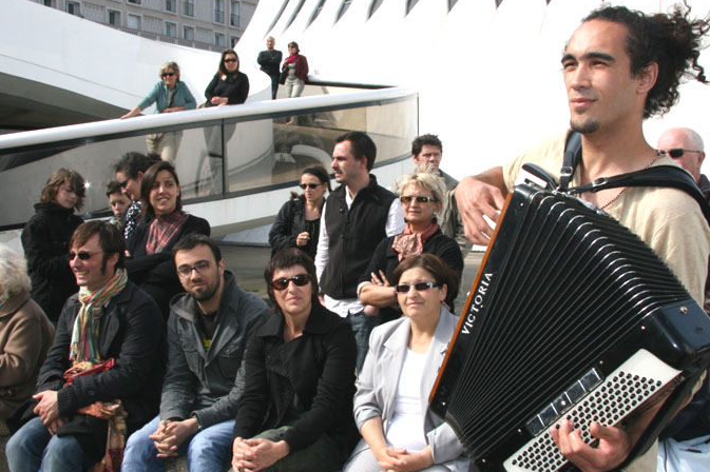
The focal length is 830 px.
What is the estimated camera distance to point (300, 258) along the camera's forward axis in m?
4.03

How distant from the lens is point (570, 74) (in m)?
2.06

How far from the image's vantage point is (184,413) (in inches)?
162

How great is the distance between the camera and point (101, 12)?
185ft

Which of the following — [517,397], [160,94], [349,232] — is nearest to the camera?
[517,397]

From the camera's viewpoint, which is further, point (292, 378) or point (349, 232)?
point (349, 232)

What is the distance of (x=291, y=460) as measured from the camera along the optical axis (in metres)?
3.66

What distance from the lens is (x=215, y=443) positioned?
3840 mm

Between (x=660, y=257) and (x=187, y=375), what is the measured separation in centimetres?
290

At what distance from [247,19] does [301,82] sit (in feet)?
182

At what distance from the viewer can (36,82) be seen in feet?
49.6

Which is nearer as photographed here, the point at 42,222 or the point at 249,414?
the point at 249,414

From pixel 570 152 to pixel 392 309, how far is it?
3100 mm

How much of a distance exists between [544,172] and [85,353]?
120 inches

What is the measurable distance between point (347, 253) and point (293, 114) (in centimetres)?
711

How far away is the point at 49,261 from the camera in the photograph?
5483 mm

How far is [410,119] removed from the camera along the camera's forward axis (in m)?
16.9

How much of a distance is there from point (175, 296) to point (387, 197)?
1507 mm

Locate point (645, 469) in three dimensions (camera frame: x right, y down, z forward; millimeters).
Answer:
(711, 573, 2043)

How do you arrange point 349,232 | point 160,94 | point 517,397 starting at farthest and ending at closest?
point 160,94 → point 349,232 → point 517,397

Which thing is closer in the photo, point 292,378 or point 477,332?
point 477,332

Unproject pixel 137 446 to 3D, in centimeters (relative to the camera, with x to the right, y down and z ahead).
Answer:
(-104, 101, 397)

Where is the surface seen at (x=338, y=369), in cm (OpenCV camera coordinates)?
(-8, 62, 385)
